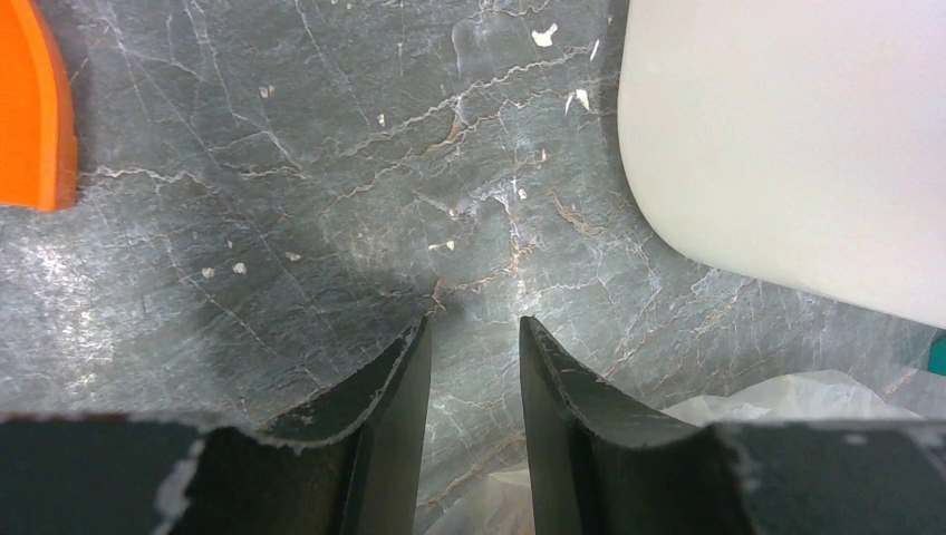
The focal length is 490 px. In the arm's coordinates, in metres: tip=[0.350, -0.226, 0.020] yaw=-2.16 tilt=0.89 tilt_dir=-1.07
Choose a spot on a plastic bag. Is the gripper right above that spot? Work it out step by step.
Plastic bag: at (819, 395)
Where the gripper would land: (457, 321)
Offset right in the image ≈ 0.239 m
Offset up in the image ≈ -0.073 m
Image right, in the arm's axes = (cos(yaw), sin(yaw)) = (cos(-2.16), sin(-2.16)) = (-0.556, -0.831)
Image up, in the arm's axes = (-sin(yaw), cos(yaw)) = (0.831, -0.556)
Move = offset right × image right + offset up × image up = 0.239 × (-0.556, -0.831) + (-0.073) × (0.831, -0.556) = (-0.194, -0.158) m
Target = tip + move = (0.350, -0.226) + (-0.194, -0.158) = (0.156, -0.384) m
Length of the move = √((-0.194)² + (-0.158)²) = 0.250 m
Lined up (within 0.02 m)? 0.250 ≥ 0.02, so no
